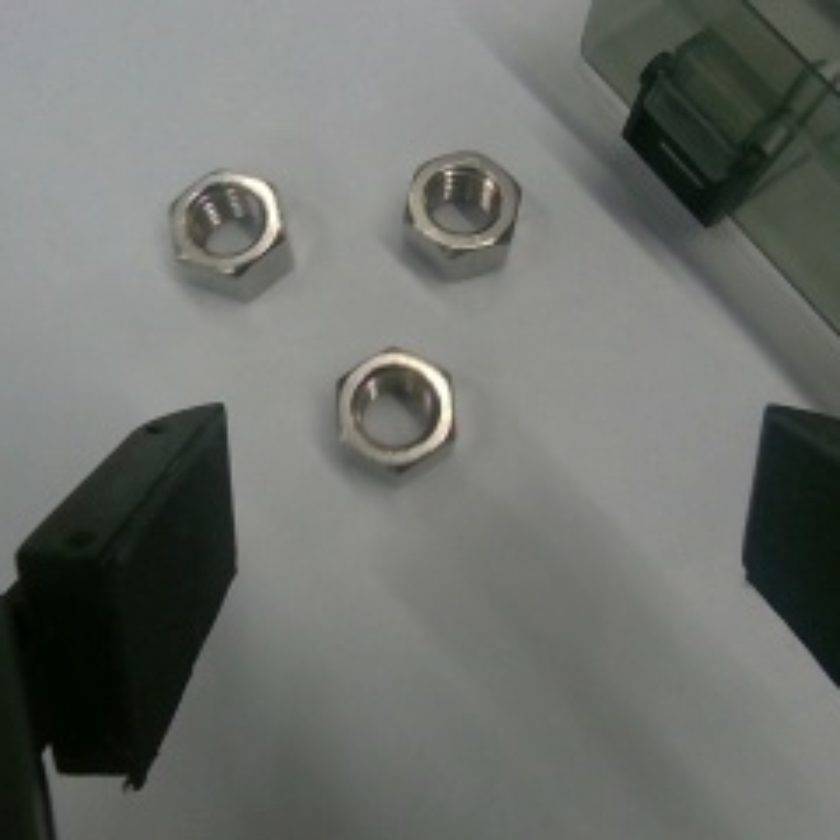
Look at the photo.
Prompt: If I put my fingers on the left side of the small shiny metal nut at pixel [232, 246], from the camera's view, are they between the small shiny metal nut at pixel [232, 246] and the steel hex nut at pixel [390, 376]?
a: yes b: no
Response: b

Prompt: If you cut out the small shiny metal nut at pixel [232, 246] and the steel hex nut at pixel [390, 376] and pasted them in a row keeping their left-to-right order, which would be leftmost, the steel hex nut at pixel [390, 376] or the small shiny metal nut at pixel [232, 246]?
a: the small shiny metal nut b: the steel hex nut
Response: a

Prompt: If your eyes travel down the frame, which of the steel hex nut at pixel [390, 376] or the small shiny metal nut at pixel [232, 246] is the final one they meet?
a: the small shiny metal nut b: the steel hex nut
Response: b

